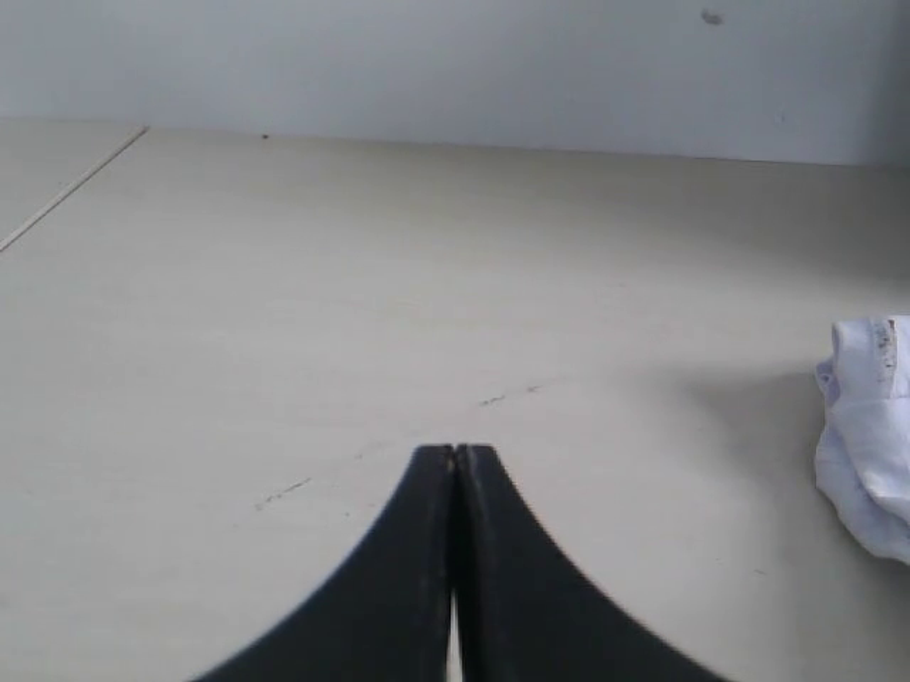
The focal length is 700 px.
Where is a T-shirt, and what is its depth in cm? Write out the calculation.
Position in the image: (869, 426)
Opposite edges: (862, 318), (862, 546)
Apparent size = 546 − 318 = 228 px
Actual size ≈ 9.9 cm
Distance from the camera = focal length × actual size ÷ apparent size = 700 × 9.9 ÷ 228 = 30.4 cm
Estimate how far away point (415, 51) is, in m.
0.623
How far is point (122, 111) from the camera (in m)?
0.683
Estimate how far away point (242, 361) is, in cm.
40.3
